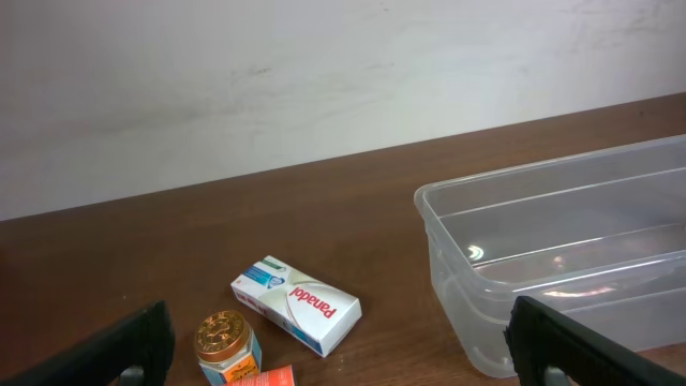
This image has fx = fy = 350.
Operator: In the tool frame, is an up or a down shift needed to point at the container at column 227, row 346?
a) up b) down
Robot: b)
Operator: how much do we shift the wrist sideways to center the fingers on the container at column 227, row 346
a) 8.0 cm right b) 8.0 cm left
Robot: b)
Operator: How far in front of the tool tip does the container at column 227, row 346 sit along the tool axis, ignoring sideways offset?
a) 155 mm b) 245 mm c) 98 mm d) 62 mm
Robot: c)
